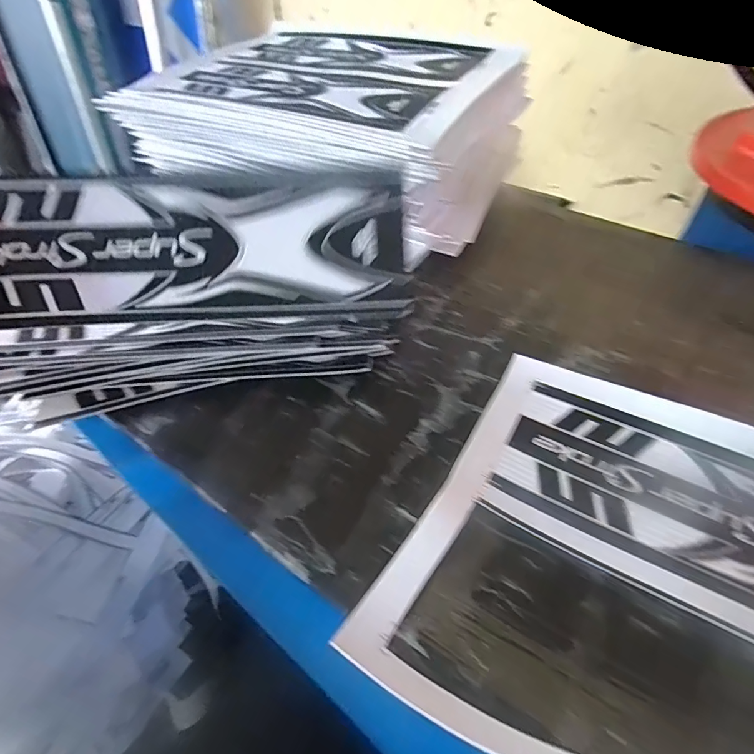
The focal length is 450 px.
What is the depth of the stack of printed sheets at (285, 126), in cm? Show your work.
Opposite edges: (95, 104), (517, 145)
Real span ≈ 44.4 cm
Span in the image = √((517 − 95)² + (145 − 104)²) = 424 px
Distance from the camera = focal length × real span ÷ span in the image = 450 × 44.4 ÷ 424 = 47.1 cm
